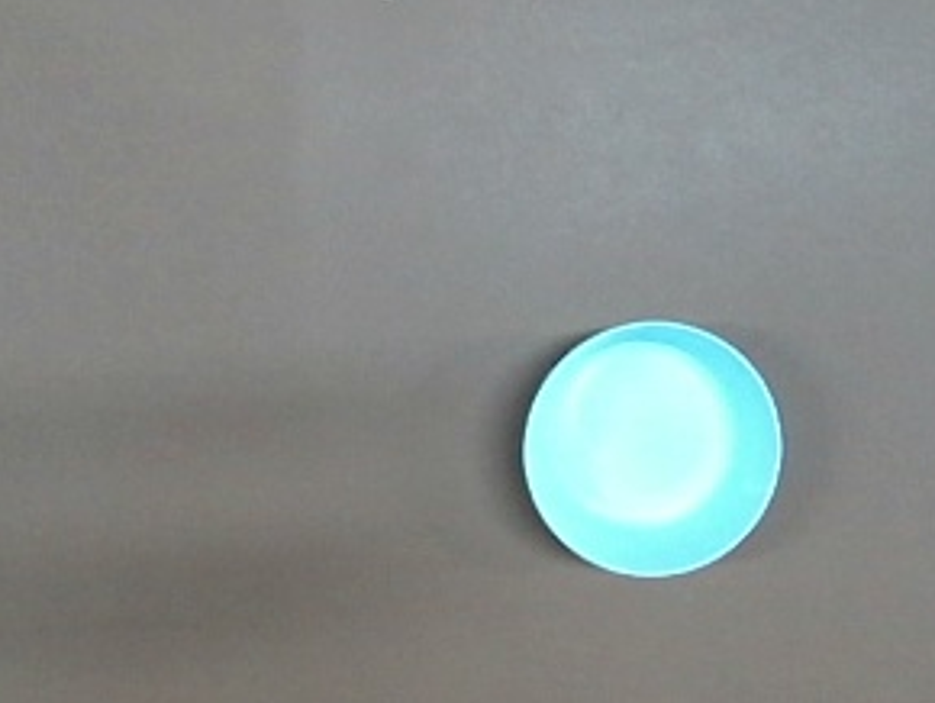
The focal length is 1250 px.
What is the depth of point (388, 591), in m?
0.627
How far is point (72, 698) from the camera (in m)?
0.632
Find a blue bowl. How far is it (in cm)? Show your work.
Pixel: (652, 449)
Opposite edges: (520, 448), (785, 448)
Size in the image = 785 − 520 = 265 px
Actual size ≈ 12.4 cm
Depth = focal length × actual size / size in the image = 1250 × 12.4 / 265 = 58.5 cm
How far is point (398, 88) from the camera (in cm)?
60.3
